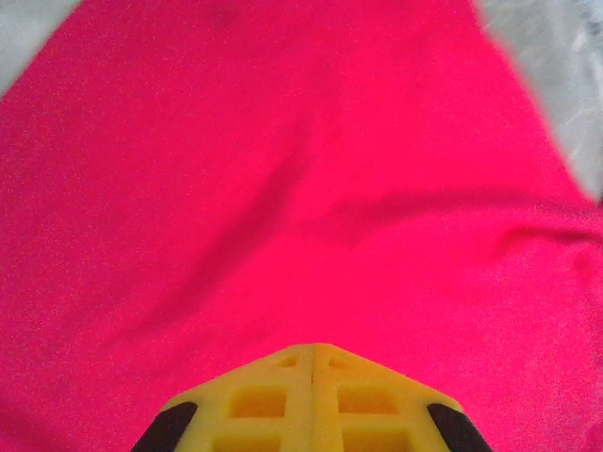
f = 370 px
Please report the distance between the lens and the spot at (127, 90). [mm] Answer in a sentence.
The distance between the lens and the spot at (127, 90) is 167 mm.
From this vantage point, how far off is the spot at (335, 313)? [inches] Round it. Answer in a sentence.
The spot at (335, 313) sits 9 in from the camera.
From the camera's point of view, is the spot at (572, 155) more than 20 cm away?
yes
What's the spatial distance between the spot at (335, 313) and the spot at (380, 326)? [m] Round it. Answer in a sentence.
The vector from the spot at (335, 313) to the spot at (380, 326) has a length of 0.04 m.
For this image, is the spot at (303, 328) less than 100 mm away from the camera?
no
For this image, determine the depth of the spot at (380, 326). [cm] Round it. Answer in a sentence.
Looking through the camera, the spot at (380, 326) is about 25 cm away.
